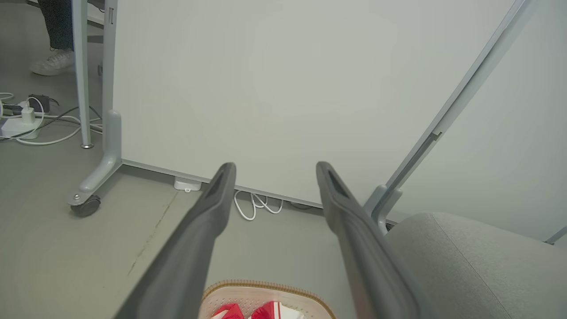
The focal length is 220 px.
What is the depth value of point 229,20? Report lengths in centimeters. Somewhere near 53.7 centimeters.
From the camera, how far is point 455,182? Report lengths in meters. Its depth is about 0.878 meters.
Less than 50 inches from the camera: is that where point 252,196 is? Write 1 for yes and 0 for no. 1
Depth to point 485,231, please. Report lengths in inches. Roughly 21.9 inches from the viewpoint.
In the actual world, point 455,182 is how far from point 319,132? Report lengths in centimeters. Straight line: 63.8 centimeters.
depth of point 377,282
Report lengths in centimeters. It's roughly 5.0 centimeters from the lens.
